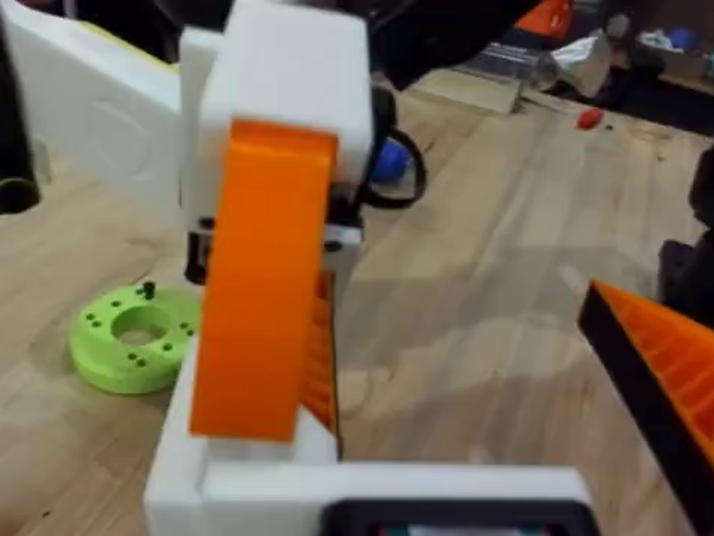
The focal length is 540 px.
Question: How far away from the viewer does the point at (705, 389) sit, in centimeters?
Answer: approximately 13.5 centimeters

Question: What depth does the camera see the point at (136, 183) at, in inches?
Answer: approximately 8.5 inches

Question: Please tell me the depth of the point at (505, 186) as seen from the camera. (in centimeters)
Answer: approximately 63.7 centimeters

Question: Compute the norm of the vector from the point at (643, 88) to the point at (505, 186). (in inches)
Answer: approximately 54.4 inches

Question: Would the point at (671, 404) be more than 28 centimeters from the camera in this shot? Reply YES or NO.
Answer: NO

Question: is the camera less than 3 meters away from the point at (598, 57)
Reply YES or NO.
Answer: YES

